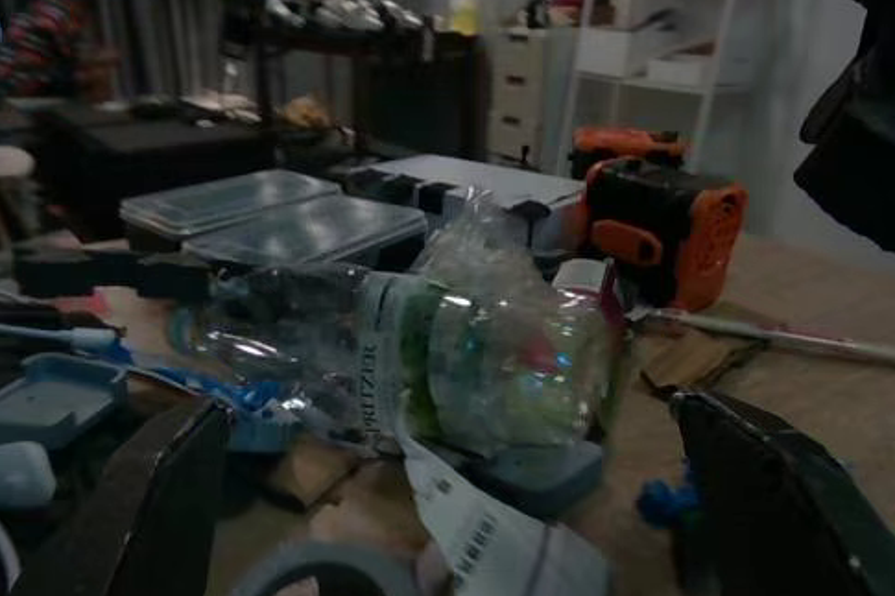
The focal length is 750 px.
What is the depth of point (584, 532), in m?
0.28
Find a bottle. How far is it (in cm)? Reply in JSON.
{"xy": [364, 345], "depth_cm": 31.5}
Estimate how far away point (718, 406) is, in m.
0.10
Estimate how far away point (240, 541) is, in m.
0.27
